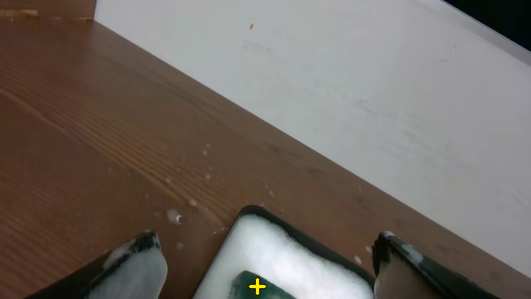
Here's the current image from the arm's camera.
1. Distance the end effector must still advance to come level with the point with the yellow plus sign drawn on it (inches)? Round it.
4 inches
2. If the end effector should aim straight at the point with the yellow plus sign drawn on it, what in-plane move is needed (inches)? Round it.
left: 0 inches; down: 6 inches
